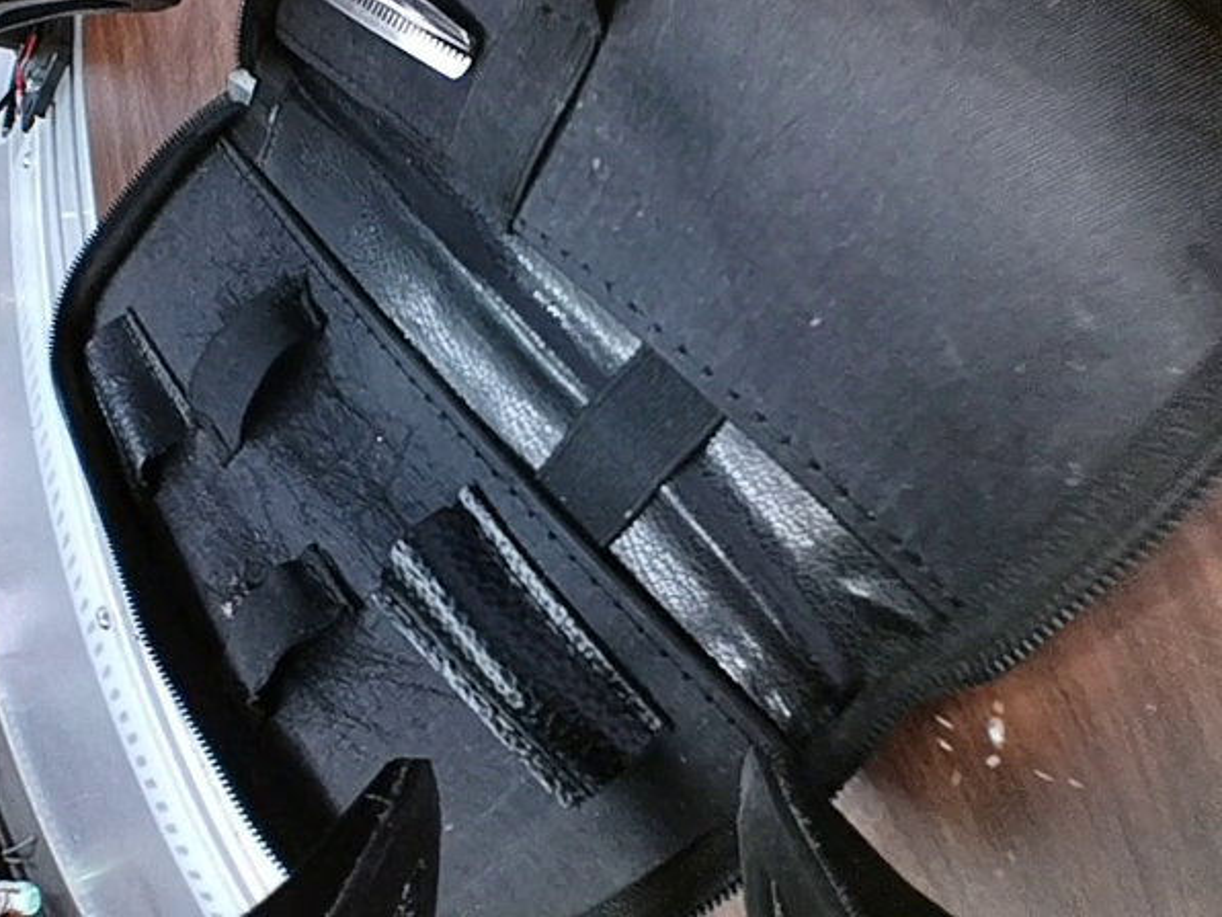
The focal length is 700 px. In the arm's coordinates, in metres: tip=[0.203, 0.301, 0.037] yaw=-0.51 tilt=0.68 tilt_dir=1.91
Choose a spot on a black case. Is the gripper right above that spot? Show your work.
Black case: at (603, 415)
Spot straight below the gripper: (613, 771)
Gap right in the picture ≈ -0.006 m
Gap up in the picture ≈ 0.056 m
Picture right, in the arm's axes = (cos(yaw), sin(yaw)) = (cos(-0.51), sin(-0.51)) = (0.873, -0.488)
Picture up, in the arm's axes = (-sin(yaw), cos(yaw)) = (0.488, 0.873)
Move = gap right * picture right + gap up * picture up = -0.006 * (0.873, -0.488) + 0.056 * (0.488, 0.873) = (0.022, 0.052) m
New position = tip + move = (0.203, 0.301) + (0.022, 0.052) = (0.225, 0.353) m
Distance to move = sqrt(0.022^2 + 0.052^2) = 0.056 m
Lined up (within 0.02 m)? 0.056 >= 0.02, so no
